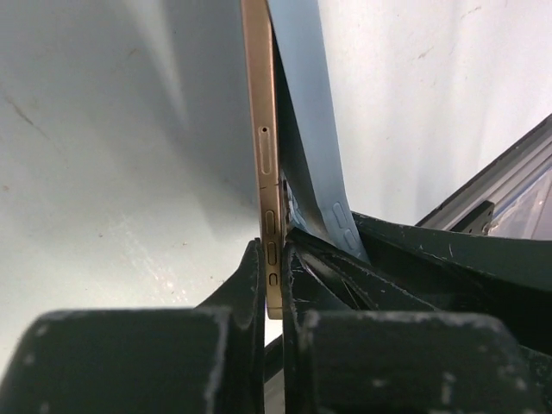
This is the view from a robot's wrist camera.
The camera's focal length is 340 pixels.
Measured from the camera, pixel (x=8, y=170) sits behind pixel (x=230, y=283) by 3 cm.
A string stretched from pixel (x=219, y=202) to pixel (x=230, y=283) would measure 10 cm.
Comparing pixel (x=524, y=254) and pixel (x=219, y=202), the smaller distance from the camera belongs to pixel (x=524, y=254).
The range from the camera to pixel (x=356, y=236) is 13 cm.
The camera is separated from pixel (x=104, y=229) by 16 cm.
